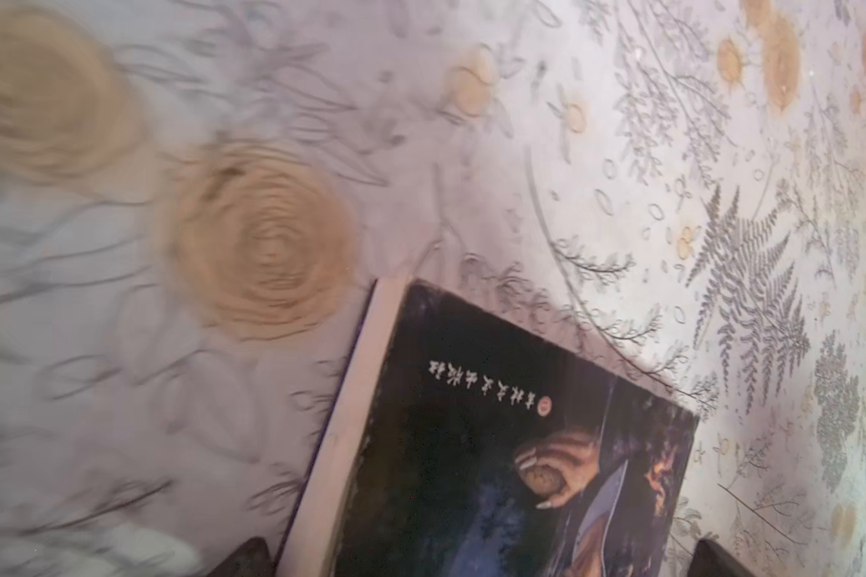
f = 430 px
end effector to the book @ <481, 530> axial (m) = 0.013
